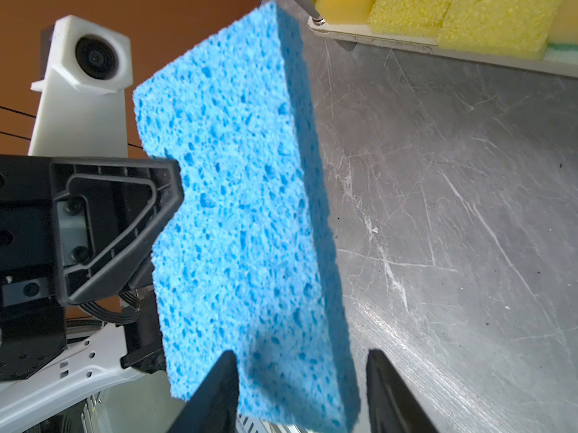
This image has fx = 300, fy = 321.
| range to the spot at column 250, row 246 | 98 millimeters |
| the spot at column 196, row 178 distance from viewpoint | 107 millimeters |
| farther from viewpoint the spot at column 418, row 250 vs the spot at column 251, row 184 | The spot at column 418, row 250 |
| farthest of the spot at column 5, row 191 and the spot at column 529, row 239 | The spot at column 529, row 239 |
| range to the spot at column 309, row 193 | 86 millimeters |
